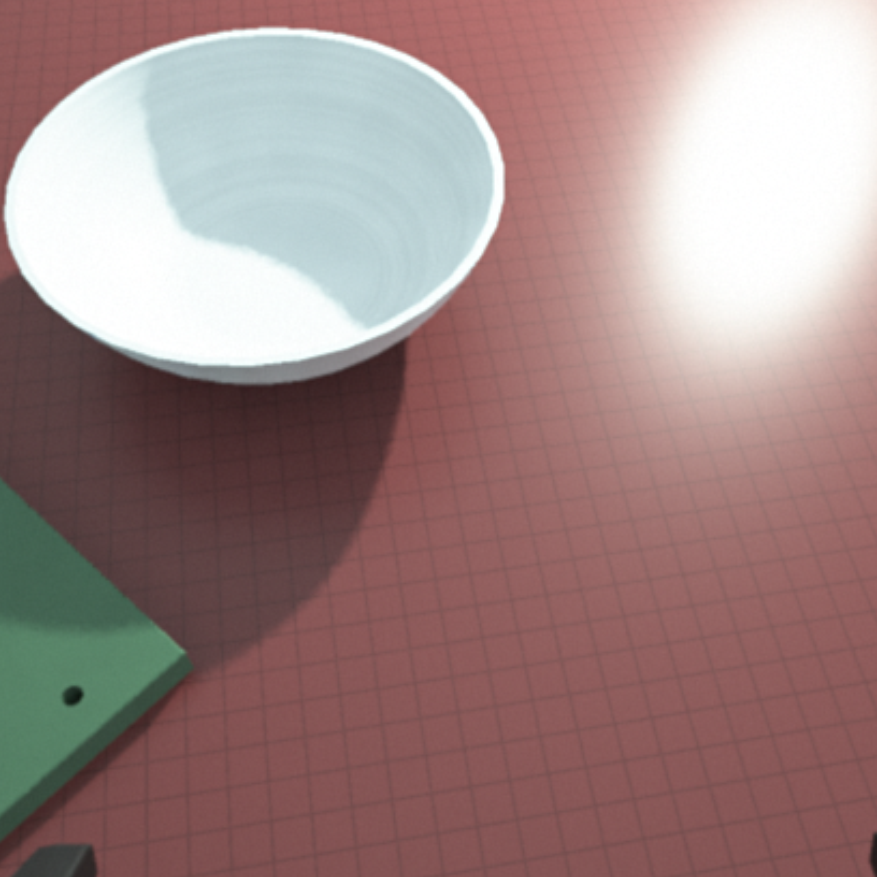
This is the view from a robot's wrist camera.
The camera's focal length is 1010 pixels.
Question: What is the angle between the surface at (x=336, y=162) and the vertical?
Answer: 47 deg

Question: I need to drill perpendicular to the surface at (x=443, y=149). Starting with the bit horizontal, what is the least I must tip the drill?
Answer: 30 deg

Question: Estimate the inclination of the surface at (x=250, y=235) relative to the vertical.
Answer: 90 deg

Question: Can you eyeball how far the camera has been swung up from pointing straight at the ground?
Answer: 36 deg

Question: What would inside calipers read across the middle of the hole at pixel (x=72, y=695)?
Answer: 0.6 cm

